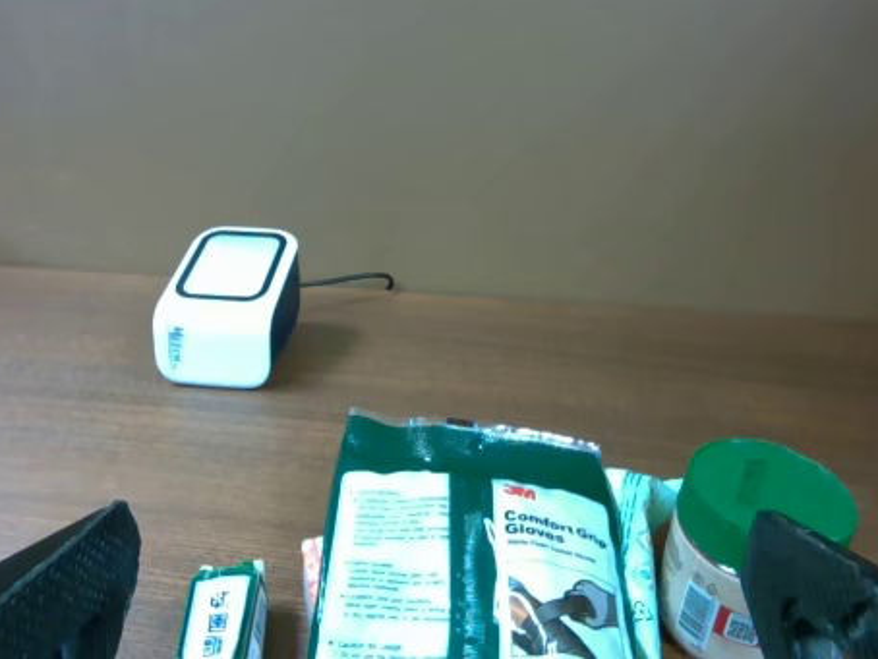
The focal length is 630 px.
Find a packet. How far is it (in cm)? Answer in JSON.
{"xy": [474, 563], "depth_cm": 25.9}
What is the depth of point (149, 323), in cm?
56.1
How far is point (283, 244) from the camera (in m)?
0.512
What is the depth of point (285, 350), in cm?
52.2
